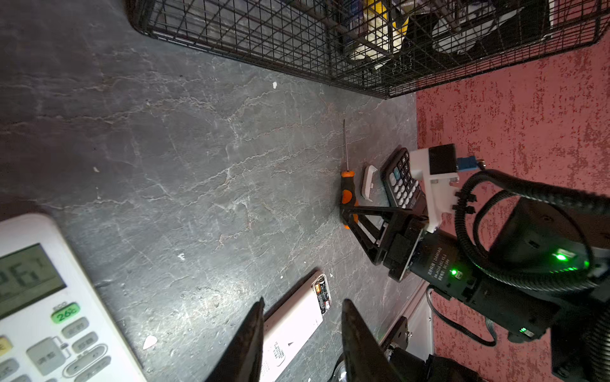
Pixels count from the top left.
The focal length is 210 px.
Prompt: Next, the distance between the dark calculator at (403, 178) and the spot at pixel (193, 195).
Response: The 3D distance between the dark calculator at (403, 178) and the spot at pixel (193, 195) comes to 40.0 cm.

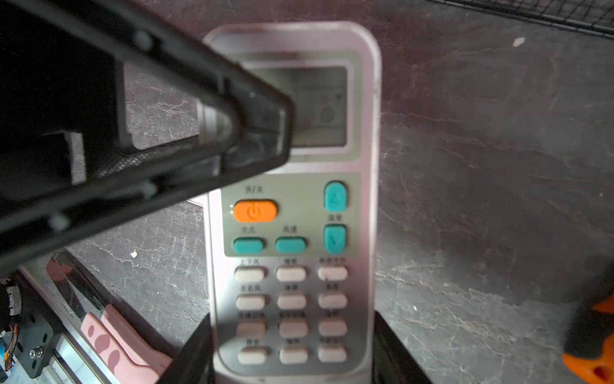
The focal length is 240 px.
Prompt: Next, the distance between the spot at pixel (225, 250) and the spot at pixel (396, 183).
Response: The 3D distance between the spot at pixel (225, 250) and the spot at pixel (396, 183) comes to 16.3 cm.

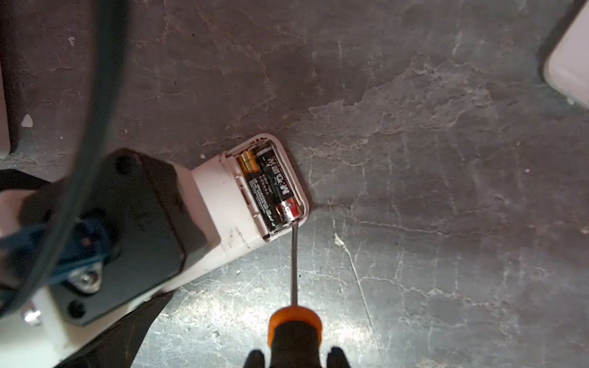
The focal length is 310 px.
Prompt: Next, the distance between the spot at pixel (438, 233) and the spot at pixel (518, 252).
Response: The 3D distance between the spot at pixel (438, 233) and the spot at pixel (518, 252) comes to 4.2 cm.

